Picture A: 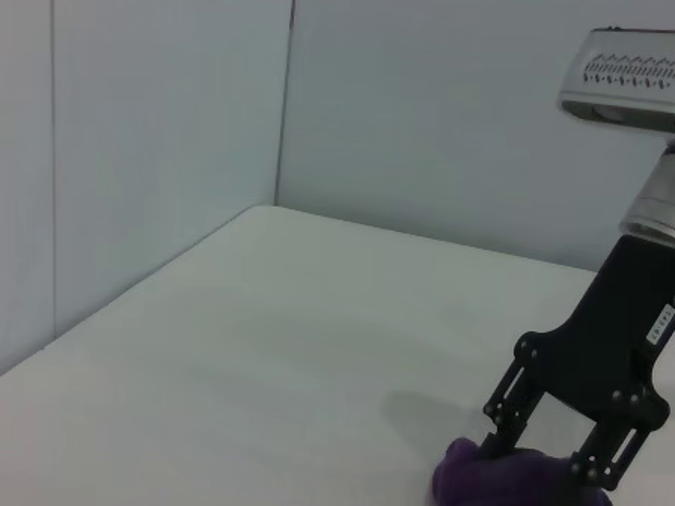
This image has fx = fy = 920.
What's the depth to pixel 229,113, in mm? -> 855 mm
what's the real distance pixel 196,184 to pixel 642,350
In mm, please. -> 462 mm
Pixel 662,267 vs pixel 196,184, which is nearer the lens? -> pixel 662,267
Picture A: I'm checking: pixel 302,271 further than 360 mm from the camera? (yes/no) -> yes
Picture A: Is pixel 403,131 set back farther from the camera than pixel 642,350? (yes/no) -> yes
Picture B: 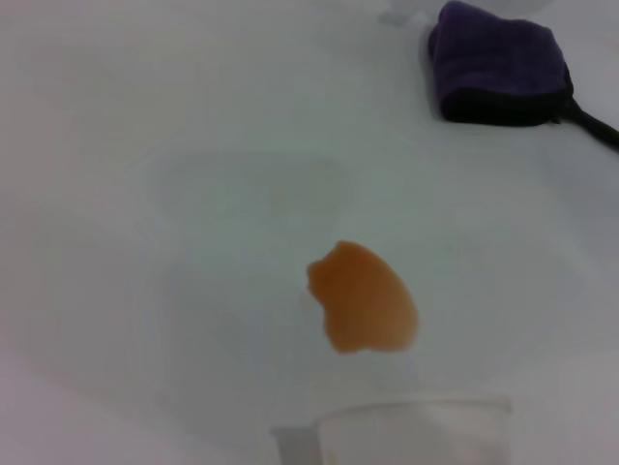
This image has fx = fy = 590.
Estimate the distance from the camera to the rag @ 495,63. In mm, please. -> 385 mm
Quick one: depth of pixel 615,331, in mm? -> 316 mm
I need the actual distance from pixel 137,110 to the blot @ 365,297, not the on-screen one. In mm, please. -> 168 mm
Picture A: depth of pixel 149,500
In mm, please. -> 501 mm
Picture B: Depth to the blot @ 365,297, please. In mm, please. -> 297 mm
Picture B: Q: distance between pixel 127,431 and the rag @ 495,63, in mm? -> 310 mm
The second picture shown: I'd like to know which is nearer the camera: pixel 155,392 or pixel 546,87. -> pixel 155,392
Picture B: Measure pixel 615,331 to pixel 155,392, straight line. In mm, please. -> 238 mm
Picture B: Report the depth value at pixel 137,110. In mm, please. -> 340 mm
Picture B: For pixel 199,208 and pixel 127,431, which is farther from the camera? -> pixel 199,208
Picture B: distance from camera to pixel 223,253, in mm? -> 296 mm
